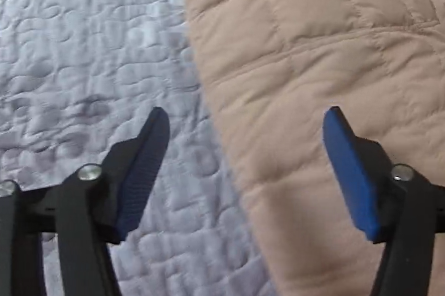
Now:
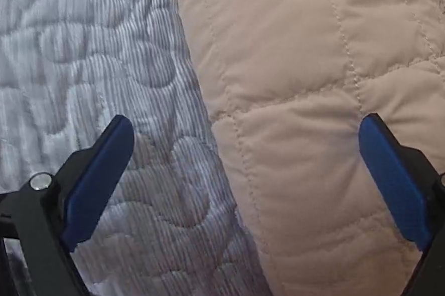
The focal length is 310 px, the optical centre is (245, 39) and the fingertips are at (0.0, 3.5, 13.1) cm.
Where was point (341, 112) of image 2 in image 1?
[315, 182]
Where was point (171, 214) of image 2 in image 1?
[217, 261]
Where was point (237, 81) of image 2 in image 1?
[243, 170]
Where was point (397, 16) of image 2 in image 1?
[376, 94]
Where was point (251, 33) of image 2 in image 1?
[245, 138]
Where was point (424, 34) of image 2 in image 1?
[408, 101]
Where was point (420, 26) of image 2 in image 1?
[403, 95]
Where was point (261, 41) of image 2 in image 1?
[254, 142]
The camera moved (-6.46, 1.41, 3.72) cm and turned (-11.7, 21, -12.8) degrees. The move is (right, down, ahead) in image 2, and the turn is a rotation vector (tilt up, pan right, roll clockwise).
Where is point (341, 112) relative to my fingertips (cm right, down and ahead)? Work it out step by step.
Match in image 1: (315, 182)
Lens distortion: significant, but it mostly cancels in the depth
With the camera's turn undone = (315, 182) rotated by (11.7, -21, 12.8) degrees = (175, 110)
Disparity in x = 175 - 341 = -166 px
Pixels from centre = 175 - 245 = -70 px
Depth = (focal length * move right - pixels from centre * move ahead) / disparity = (310 * (-6.46) - (-70) * 3.72) / (-166) = (-2002.6 - (-260.4)) / (-166) = -1742.2 / (-166) = 10.5 cm
Right of the camera ≈ 3.4 cm
Down from the camera ≈ 2.6 cm
Offset = (right, down, depth) - fingertips = (3.4, 2.6, 10.5) - (0.0, 3.5, 13.1) = (3.4, -0.9, -2.6) cm
Between the fingers? maybe
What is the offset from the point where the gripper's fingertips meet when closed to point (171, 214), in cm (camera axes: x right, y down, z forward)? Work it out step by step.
Match in image 1: (217, 261)
Lens distortion: too large to triangulate
Depth ≈ 11.1 cm
Right of the camera ≈ -3.1 cm
Down from the camera ≈ 7.3 cm
Offset = (right, down, depth) - fingertips = (-3.1, 7.3, 11.1) - (0.0, 3.5, 13.1) = (-3.1, 3.8, -2.0) cm
Between the fingers? no
